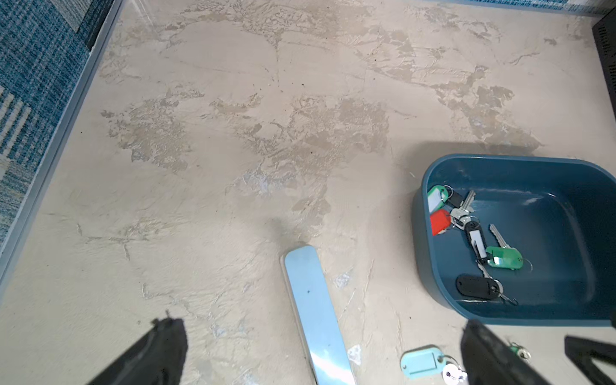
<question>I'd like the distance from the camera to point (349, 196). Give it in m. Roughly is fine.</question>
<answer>Point (349, 196) sits about 0.37 metres away.</answer>
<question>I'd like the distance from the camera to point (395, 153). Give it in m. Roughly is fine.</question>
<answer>Point (395, 153) sits about 0.39 metres away.</answer>
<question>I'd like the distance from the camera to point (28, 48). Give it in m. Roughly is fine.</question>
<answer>Point (28, 48) sits about 0.38 metres away.</answer>
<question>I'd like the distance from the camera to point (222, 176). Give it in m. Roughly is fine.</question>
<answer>Point (222, 176) sits about 0.37 metres away.</answer>
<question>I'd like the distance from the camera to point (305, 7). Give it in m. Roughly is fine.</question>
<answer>Point (305, 7) sits about 0.47 metres away.</answer>
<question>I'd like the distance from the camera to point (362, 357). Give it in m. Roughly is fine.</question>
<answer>Point (362, 357) sits about 0.31 metres away.</answer>
